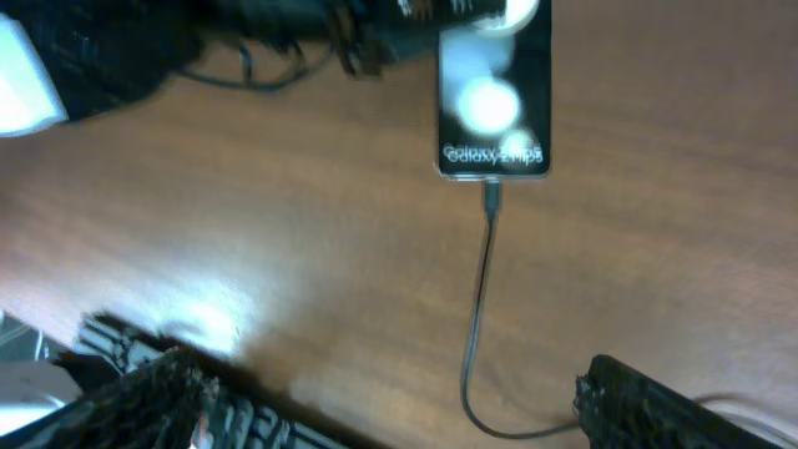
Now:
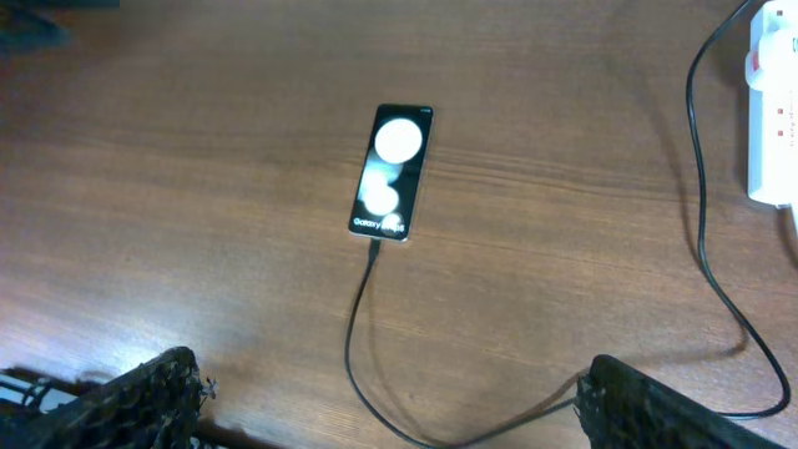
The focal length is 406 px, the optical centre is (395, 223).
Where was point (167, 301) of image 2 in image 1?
[243, 265]
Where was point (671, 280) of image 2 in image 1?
out of view
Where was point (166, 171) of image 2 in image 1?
[240, 124]
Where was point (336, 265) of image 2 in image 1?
[425, 244]
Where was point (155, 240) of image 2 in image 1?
[229, 199]
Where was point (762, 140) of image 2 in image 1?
out of view
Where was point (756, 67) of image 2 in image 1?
out of view
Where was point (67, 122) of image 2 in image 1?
hidden
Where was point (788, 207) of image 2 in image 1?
out of view
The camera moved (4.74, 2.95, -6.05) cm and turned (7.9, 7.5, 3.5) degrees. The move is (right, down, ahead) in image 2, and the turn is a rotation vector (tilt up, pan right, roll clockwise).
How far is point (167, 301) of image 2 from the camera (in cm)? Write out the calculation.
Same point in image 1: (243, 265)
Lens distortion: small
With the camera's turn undone = (243, 265) rotated by (-7.9, -7.5, -3.5) degrees = (179, 339)
Shift in y = 339 - 301 = 38 px
Pixels from centre = 339 - 223 = 116 px
Depth = (focal length * move down - pixels from centre * move ahead) / shift = (406 * 2.95 - 116 * (-6.05)) / 38 = (1197.7 - (-701.8)) / 38 = 1899.5 / 38 = 50.0 cm
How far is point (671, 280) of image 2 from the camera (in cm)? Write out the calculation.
Same point in image 1: out of view, so can't triangulate
Depth: about 38.0 cm
